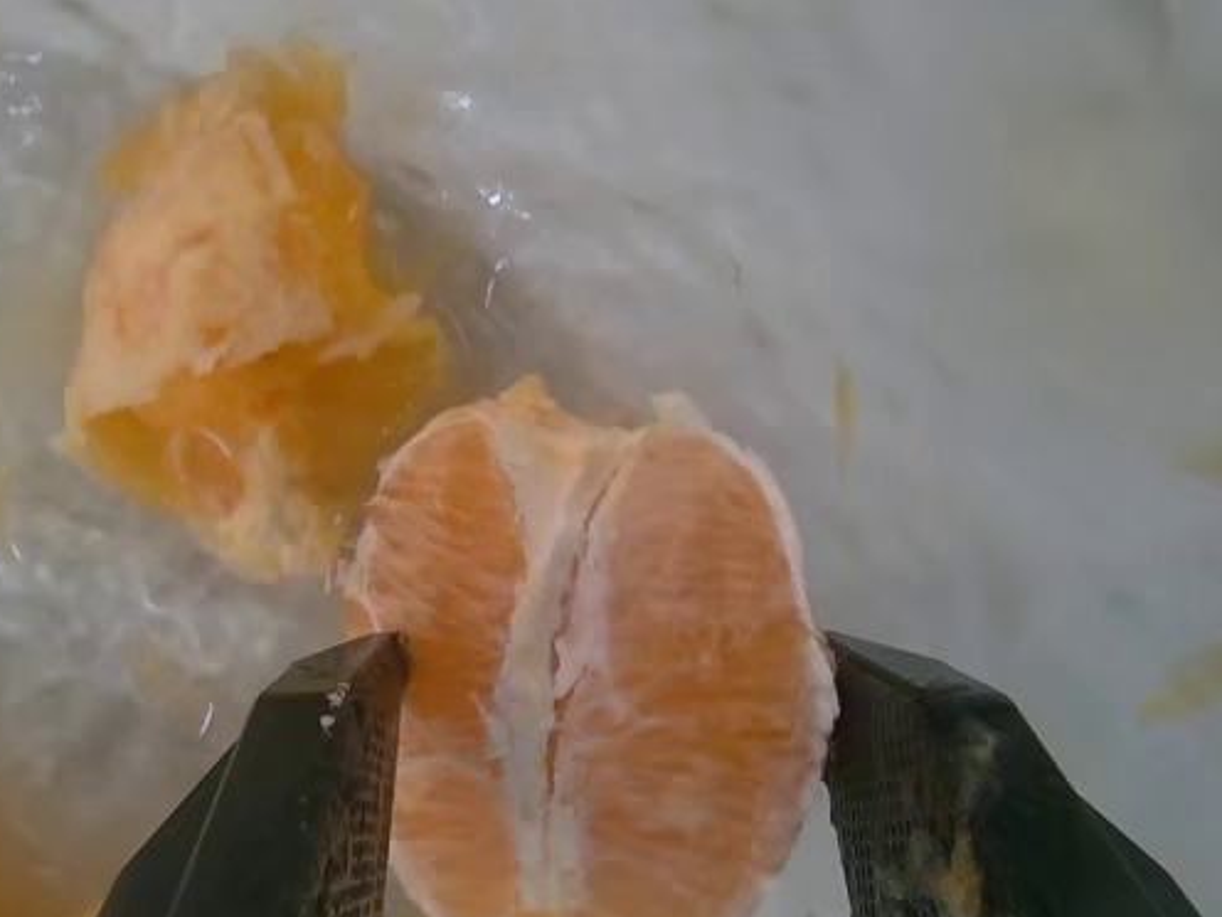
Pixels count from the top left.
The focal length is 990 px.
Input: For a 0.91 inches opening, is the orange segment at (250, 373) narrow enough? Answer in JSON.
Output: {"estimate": false}
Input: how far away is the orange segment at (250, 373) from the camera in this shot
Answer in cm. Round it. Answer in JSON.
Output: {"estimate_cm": 10}
